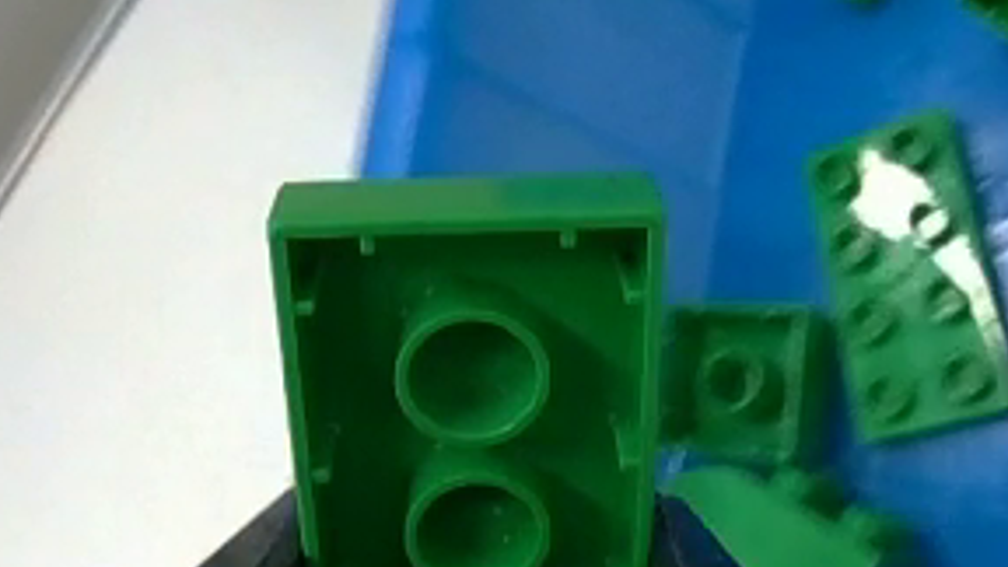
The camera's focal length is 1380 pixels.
Suppose a hand passes sideways just in front of the lens, blocking the green lego near column 474, row 323 later than the green brick near column 922, row 341. From which side, right or left, did it enter?

Right

If a wiper moved rightward across the whole photo, which would it pass later, the green brick near column 922, row 341 or the green lego near column 474, row 323?

The green brick

If both were the same real size, which would look smaller in the photo: the green brick near column 922, row 341 or the green lego near column 474, row 323?

The green brick

Suppose the green brick near column 922, row 341 and the green lego near column 474, row 323 were shifted, keeping their distances from the camera, so it looked straight through both. Which would be at the back, the green brick near column 922, row 341 or the green lego near column 474, row 323?

The green brick

